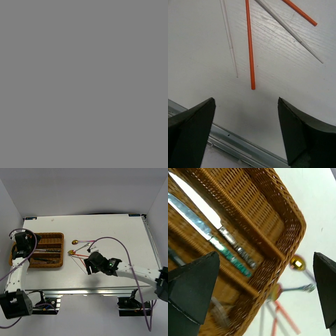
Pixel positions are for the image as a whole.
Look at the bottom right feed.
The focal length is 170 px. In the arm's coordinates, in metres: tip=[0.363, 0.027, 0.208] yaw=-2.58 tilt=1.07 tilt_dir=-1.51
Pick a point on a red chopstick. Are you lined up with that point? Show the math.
Red chopstick: at (287, 318)
Spot straight below the gripper: (197, 245)
Offset right in the picture ≈ 0.241 m
Offset up in the picture ≈ -0.209 m
Picture right, in the arm's axes = (cos(yaw), sin(yaw)) = (cos(-2.58), sin(-2.58)) = (-0.846, -0.533)
Picture up, in the arm's axes = (-sin(yaw), cos(yaw)) = (0.533, -0.846)
Move = offset right × picture right + offset up × picture up = 0.241 × (-0.846, -0.533) + (-0.209) × (0.533, -0.846) = (-0.315, 0.048) m
New position = tip + move = (0.363, 0.027) + (-0.315, 0.048) = (0.048, 0.075) m
Distance to move = √((-0.315)² + 0.048²) = 0.319 m
Lined up (within 0.02 m)? 0.319 ≥ 0.02, so no
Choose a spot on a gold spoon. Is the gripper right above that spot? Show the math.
Gold spoon: at (298, 263)
Spot straight below the gripper: (197, 245)
Offset right in the picture ≈ 0.258 m
Offset up in the picture ≈ -0.058 m
Picture right, in the arm's axes = (cos(yaw), sin(yaw)) = (cos(-2.58), sin(-2.58)) = (-0.846, -0.533)
Picture up, in the arm's axes = (-sin(yaw), cos(yaw)) = (0.533, -0.846)
Move = offset right × picture right + offset up × picture up = 0.258 × (-0.846, -0.533) + (-0.058) × (0.533, -0.846) = (-0.249, -0.088) m
New position = tip + move = (0.363, 0.027) + (-0.249, -0.088) = (0.114, -0.061) m
Distance to move = √((-0.249)² + (-0.088)²) = 0.264 m
Lined up (within 0.02 m)? 0.264 ≥ 0.02, so no
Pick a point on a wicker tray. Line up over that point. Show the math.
Wicker tray: at (266, 175)
Spot straight below the gripper: (197, 245)
Offset right in the picture ≈ 0.110 m
Offset up in the picture ≈ 0.132 m
Picture right, in the arm's axes = (cos(yaw), sin(yaw)) = (cos(-2.58), sin(-2.58)) = (-0.846, -0.533)
Picture up, in the arm's axes = (-sin(yaw), cos(yaw)) = (0.533, -0.846)
Move = offset right × picture right + offset up × picture up = 0.110 × (-0.846, -0.533) + 0.132 × (0.533, -0.846) = (-0.023, -0.170) m
New position = tip + move = (0.363, 0.027) + (-0.023, -0.170) = (0.340, -0.143) m
Distance to move = √((-0.023)² + (-0.170)²) = 0.172 m
Lined up already (within 0.02 m)? 0.172 ≥ 0.02, so no
